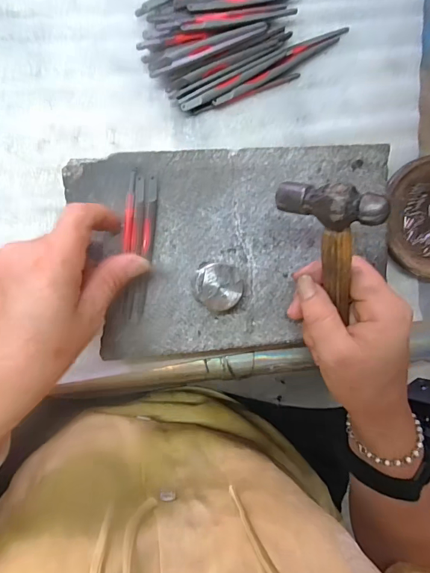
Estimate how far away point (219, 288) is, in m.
0.285
